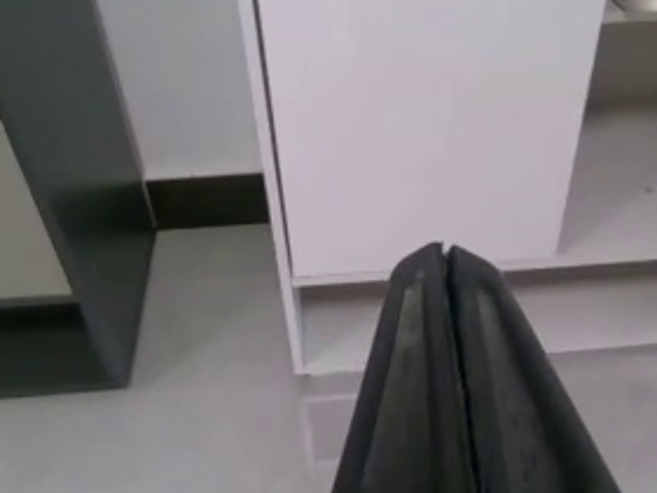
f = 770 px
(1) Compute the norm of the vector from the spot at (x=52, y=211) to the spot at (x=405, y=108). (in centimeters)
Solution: About 29.4 centimeters apart.
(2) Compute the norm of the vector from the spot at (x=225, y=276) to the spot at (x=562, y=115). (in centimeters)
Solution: About 45.2 centimeters apart.
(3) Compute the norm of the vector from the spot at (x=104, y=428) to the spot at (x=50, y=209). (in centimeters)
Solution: About 24.9 centimeters apart.
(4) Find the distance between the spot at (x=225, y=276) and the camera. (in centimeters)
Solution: Maybe 91.2 centimeters.
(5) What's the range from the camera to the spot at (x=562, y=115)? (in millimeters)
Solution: Maybe 604 millimeters.
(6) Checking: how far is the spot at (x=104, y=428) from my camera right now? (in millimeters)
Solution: 772 millimeters.
